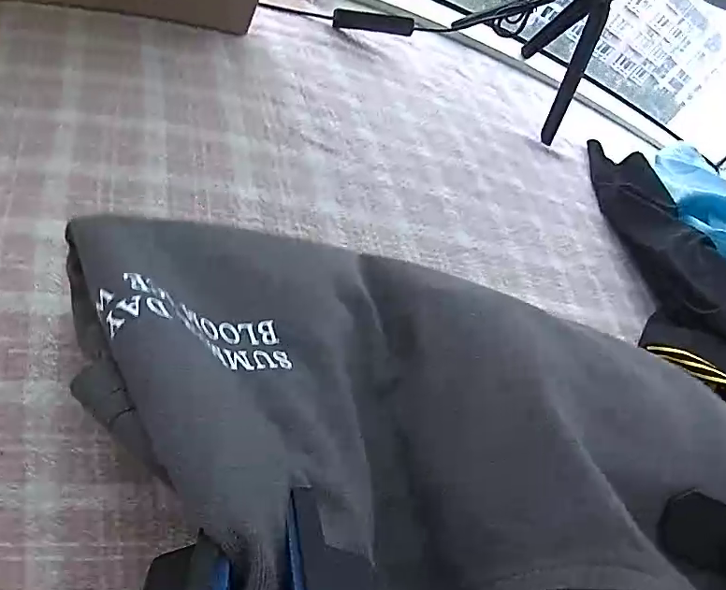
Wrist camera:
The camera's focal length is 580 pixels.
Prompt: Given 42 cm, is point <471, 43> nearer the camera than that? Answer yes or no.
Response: No

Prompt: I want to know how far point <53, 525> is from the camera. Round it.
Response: Estimated at 15 cm.

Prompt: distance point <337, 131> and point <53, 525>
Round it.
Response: Somewhere around 28 cm.

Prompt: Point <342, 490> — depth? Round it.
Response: About 14 cm.

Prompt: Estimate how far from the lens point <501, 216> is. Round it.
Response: 40 cm or so.

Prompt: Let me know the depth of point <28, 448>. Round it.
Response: Somewhere near 16 cm.

